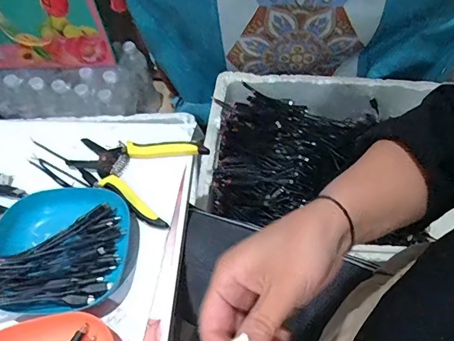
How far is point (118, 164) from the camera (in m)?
0.494
